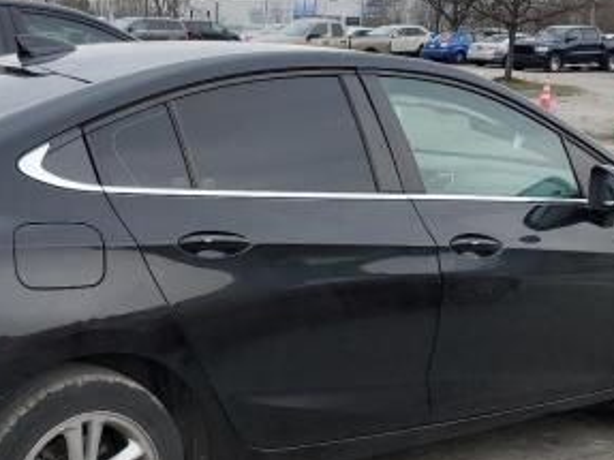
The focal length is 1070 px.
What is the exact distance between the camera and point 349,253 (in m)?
3.39

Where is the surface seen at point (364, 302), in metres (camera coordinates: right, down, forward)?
(0.18, 0.23, 3.42)

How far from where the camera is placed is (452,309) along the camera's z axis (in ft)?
12.0

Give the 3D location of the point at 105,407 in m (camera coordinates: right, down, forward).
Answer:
(-0.55, 0.48, 2.86)

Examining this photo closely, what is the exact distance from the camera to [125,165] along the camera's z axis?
3039 millimetres

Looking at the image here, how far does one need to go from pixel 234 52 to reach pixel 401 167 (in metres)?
0.68

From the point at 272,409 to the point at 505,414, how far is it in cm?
112

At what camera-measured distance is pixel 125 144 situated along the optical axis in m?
3.07

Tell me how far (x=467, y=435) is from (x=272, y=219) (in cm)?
140

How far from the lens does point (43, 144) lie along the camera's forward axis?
2915mm

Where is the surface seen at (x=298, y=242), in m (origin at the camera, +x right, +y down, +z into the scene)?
(-0.03, 0.04, 3.27)

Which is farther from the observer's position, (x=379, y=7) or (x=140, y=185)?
(x=379, y=7)

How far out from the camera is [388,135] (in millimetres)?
3699

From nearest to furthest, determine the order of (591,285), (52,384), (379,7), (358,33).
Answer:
1. (52,384)
2. (591,285)
3. (358,33)
4. (379,7)

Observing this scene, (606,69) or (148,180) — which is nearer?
(148,180)

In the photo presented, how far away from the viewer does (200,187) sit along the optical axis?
3.16m

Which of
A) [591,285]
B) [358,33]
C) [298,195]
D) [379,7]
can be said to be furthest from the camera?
[379,7]

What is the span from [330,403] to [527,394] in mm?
987

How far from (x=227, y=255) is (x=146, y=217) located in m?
0.28

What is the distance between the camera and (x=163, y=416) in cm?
301

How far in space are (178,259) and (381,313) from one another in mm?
778

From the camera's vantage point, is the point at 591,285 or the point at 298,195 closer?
the point at 298,195

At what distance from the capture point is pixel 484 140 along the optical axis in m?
4.10
